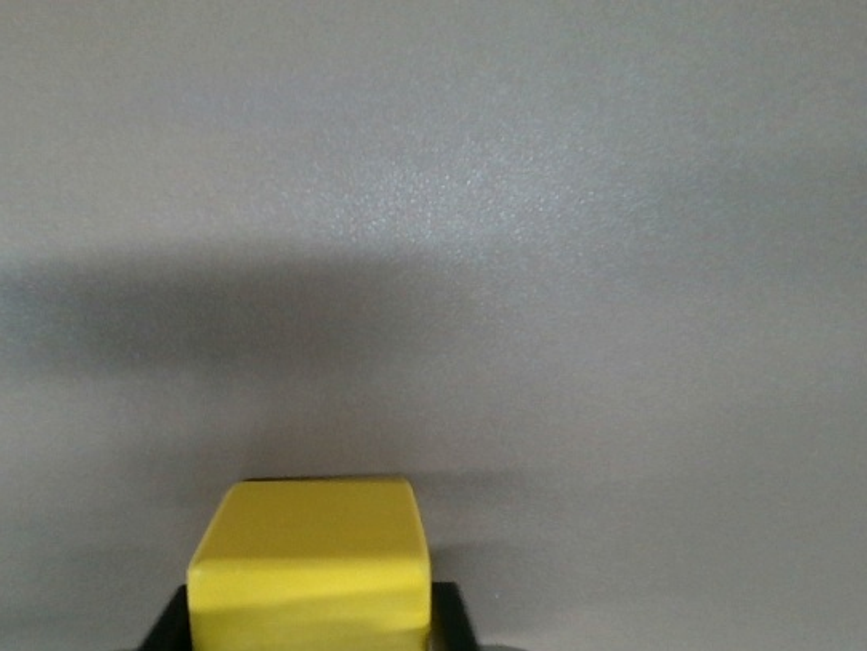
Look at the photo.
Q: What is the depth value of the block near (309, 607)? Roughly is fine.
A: 5 in, roughly.
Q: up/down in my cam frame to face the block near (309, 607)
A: Move up in the image.
